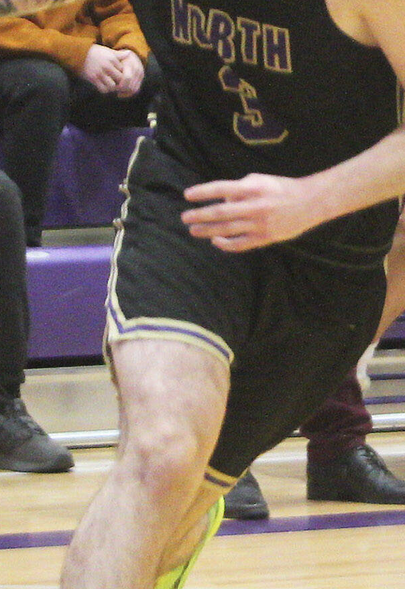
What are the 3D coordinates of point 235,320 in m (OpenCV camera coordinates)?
(0.05, 0.04, 5.45)

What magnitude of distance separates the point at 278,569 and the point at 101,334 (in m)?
3.89

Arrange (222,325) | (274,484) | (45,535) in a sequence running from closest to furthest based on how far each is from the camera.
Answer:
(222,325), (45,535), (274,484)

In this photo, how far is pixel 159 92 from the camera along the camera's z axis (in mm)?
5943

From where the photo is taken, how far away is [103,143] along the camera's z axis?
13111mm

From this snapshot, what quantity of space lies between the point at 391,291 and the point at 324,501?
1.99 m

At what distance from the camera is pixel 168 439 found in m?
5.01

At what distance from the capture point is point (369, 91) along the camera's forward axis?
18.6 ft

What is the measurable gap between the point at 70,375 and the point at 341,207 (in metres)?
7.11

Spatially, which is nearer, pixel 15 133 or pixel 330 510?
pixel 330 510

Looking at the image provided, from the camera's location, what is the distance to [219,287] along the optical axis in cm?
546

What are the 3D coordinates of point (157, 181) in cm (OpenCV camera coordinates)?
(-7, -18, 574)

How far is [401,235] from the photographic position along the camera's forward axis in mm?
8621

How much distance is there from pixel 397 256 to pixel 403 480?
215 cm

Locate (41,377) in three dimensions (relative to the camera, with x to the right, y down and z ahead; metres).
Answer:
(-0.53, 0.27, 12.30)

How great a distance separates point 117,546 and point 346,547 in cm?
423

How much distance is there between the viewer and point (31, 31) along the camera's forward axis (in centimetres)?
1241

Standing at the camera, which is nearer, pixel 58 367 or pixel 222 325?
pixel 222 325

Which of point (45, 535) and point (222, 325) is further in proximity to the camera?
point (45, 535)

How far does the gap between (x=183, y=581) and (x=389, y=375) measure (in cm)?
729

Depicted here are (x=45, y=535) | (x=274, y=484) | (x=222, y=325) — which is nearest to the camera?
(x=222, y=325)

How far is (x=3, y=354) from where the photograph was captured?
11.4 meters

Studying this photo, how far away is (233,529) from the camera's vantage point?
9.73 metres
